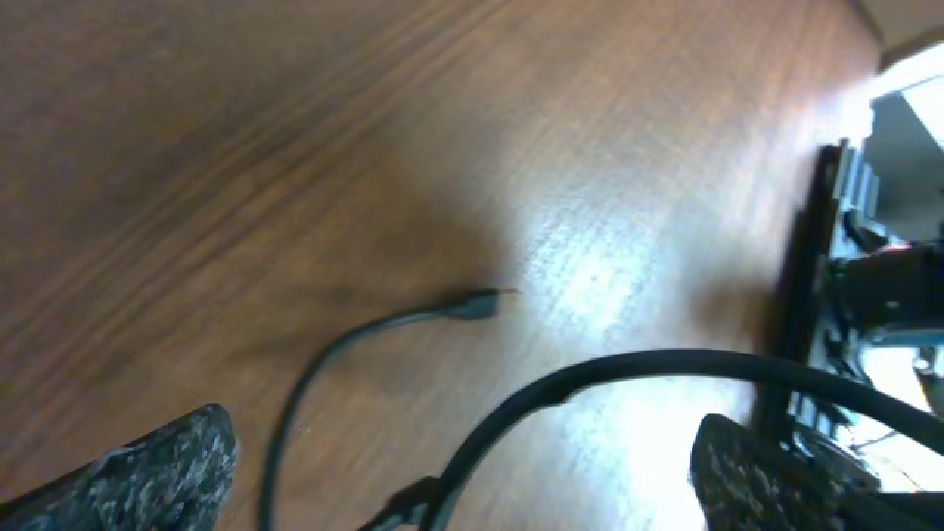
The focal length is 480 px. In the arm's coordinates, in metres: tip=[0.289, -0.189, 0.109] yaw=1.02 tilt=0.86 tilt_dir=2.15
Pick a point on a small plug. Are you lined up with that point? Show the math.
Small plug: at (475, 306)
Spot straight below the gripper: (337, 423)
Offset right in the image ~ 0.065 m
Offset up in the image ~ 0.058 m
Image right, in the arm's axes = (cos(yaw), sin(yaw)) = (cos(1.02), sin(1.02)) = (0.523, 0.852)
Image up, in the arm's axes = (-sin(yaw), cos(yaw)) = (-0.852, 0.523)
Move = offset right * image right + offset up * image up = 0.065 * (0.523, 0.852) + 0.058 * (-0.852, 0.523) = (-0.015, 0.086) m
Goal = tip + move = (0.289, -0.189) + (-0.015, 0.086) = (0.274, -0.103) m
Length of the move = sqrt((-0.015)**2 + 0.086**2) = 0.087 m
Lined up (within 0.02 m)? 0.087 >= 0.02, so no
